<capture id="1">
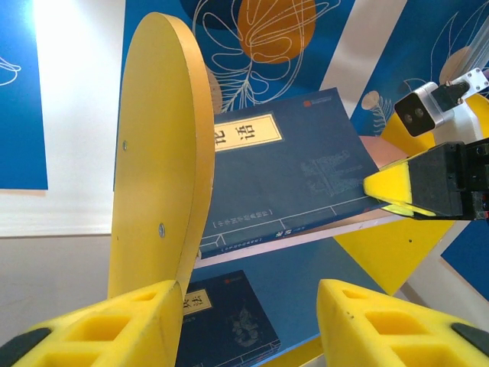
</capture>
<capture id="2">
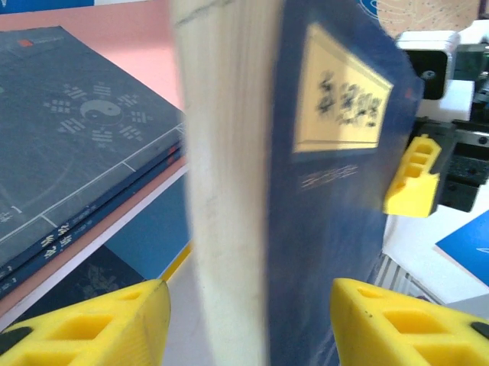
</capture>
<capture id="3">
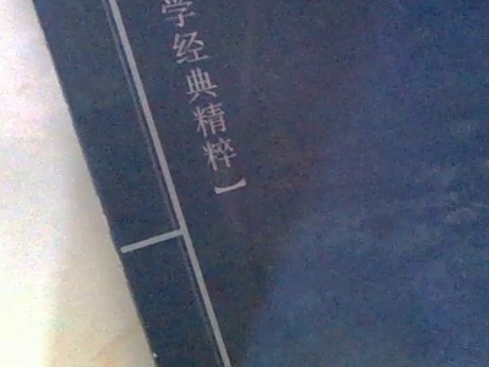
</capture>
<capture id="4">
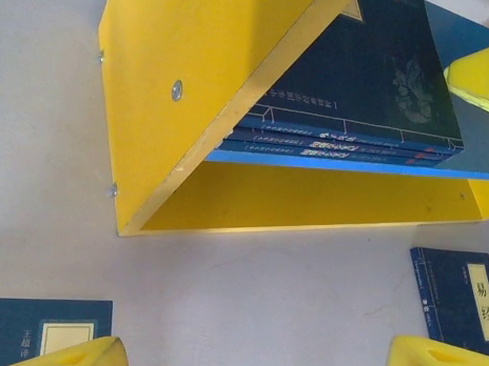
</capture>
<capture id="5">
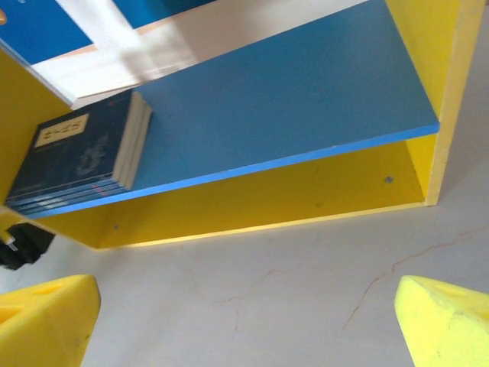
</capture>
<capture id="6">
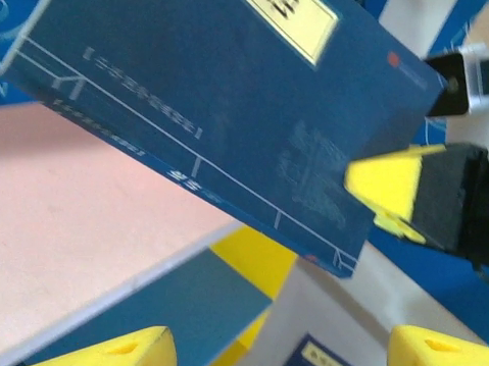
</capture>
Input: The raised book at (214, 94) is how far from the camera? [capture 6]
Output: 16.3 centimetres
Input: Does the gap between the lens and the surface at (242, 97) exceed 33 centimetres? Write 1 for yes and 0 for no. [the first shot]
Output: 1
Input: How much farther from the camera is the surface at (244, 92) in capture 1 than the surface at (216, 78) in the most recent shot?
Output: 46.4 centimetres
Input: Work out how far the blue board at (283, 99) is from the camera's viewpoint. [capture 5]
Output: 30.4 centimetres
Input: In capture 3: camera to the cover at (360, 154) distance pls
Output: 9.2 centimetres
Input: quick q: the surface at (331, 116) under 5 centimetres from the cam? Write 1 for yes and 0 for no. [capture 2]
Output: 0
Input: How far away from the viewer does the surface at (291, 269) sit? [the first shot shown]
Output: 58.2 centimetres
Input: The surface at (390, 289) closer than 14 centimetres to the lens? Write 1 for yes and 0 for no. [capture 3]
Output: 1
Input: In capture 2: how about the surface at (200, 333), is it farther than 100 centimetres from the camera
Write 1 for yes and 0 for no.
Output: 0
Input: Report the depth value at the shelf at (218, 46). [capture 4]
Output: 18.5 centimetres
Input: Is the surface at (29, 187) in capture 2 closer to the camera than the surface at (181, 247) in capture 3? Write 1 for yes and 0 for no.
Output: 0
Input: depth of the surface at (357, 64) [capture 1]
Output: 67.6 centimetres
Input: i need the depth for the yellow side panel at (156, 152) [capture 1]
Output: 22.8 centimetres
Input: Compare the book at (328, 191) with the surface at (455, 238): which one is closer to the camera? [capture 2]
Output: the book at (328, 191)
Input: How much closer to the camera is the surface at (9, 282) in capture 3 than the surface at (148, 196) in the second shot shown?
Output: 9.7 centimetres
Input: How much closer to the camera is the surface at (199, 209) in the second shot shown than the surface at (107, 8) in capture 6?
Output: 6.4 centimetres
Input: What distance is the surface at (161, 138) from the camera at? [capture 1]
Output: 21.7 centimetres
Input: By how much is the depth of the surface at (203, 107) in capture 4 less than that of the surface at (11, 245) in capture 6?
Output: 3.1 centimetres
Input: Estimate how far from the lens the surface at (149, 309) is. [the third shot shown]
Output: 8.5 centimetres
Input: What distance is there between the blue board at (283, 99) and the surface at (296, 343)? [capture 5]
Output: 25.6 centimetres
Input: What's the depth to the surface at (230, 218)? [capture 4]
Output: 36.2 centimetres
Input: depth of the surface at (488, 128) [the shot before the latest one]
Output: 35.5 centimetres
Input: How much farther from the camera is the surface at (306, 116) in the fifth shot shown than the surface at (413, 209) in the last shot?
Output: 8.0 centimetres
